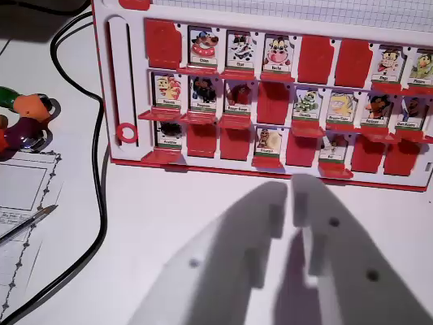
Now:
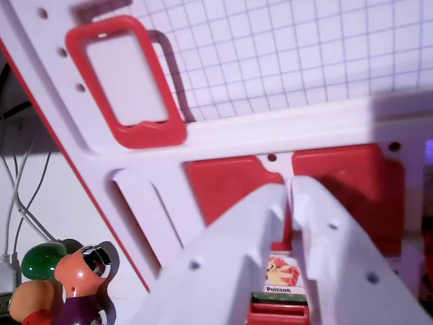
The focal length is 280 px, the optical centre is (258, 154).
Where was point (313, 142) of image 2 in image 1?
[193, 21]
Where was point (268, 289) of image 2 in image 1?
[164, 101]
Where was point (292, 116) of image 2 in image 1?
[188, 10]
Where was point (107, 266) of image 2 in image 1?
[53, 107]
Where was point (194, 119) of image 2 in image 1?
[152, 3]
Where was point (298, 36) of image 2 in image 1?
out of view
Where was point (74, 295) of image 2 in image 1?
[27, 116]
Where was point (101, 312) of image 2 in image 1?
[44, 131]
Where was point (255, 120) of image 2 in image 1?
[176, 8]
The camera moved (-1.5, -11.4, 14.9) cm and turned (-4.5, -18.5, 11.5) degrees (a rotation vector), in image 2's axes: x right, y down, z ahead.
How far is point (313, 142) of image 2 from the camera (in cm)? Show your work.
In image 1: (193, 21)
Lens distortion: small
With the camera's turn undone = (193, 21) rotated by (4.5, 18.5, -11.5) degrees = (256, 5)
Parallax in y = 5 - 142 = -137 px
Pixels from centre = 5 - 154 = -149 px
Depth = (focal length * move down - pixels from centre * move ahead) / parallax = (280 * (-11.4) - (-149) * 14.9) / (-137) = (-3192 - (-2220.1)) / (-137) = -971.9 / (-137) = 7.1 cm
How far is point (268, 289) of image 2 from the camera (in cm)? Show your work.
In image 1: (164, 101)
Lens distortion: small
With the camera's turn undone = (164, 101) rotated by (4.5, 18.5, -11.5) degrees = (246, 92)
Parallax in y = 92 - 289 = -197 px
Pixels from centre = 92 - 154 = -62 px
Depth = (focal length * move down - pixels from centre * move ahead) / parallax = (280 * (-11.4) - (-62) * 14.9) / (-197) = (-3192 - (-923.8)) / (-197) = -2268.2 / (-197) = 11.5 cm
